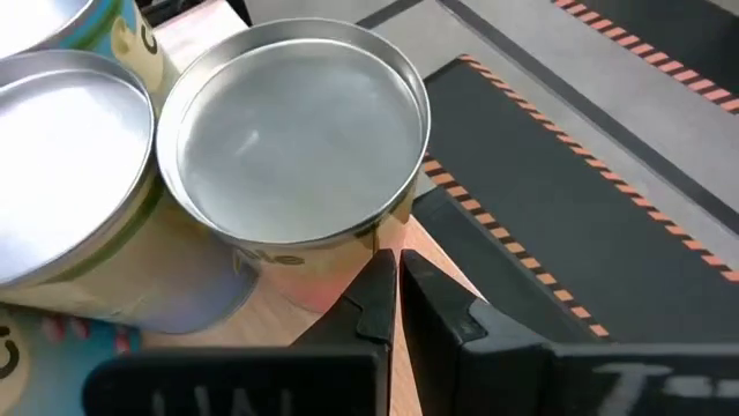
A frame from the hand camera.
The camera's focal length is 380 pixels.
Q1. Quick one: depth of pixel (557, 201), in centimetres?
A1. 121.5 cm.

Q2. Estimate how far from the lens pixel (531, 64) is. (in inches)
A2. 58.9 in.

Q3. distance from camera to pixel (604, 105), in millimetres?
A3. 1404 mm.

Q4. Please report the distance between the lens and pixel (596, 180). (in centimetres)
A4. 125.0 cm.

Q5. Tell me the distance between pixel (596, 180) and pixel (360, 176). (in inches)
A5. 54.3 in.

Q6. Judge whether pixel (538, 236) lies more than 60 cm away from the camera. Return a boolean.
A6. True

